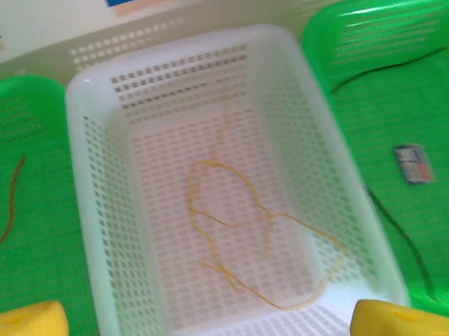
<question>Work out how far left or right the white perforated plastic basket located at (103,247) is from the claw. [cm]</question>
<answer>9.9 to the left</answer>
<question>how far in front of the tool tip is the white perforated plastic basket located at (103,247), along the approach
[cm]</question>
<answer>19.1</answer>
